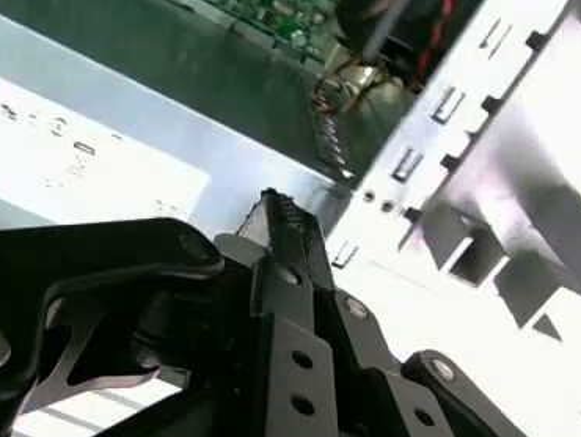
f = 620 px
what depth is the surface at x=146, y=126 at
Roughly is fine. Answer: 8 inches
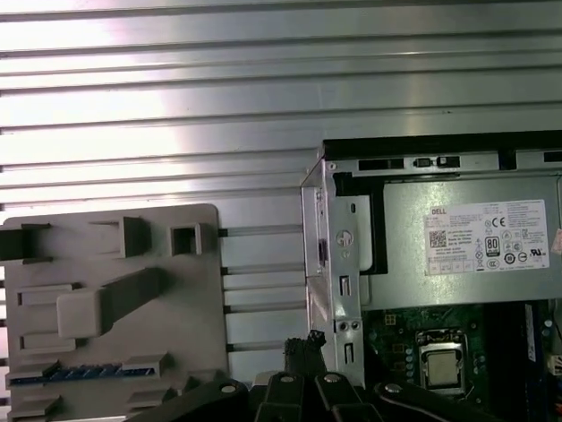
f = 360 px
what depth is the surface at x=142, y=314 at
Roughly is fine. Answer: 14 inches
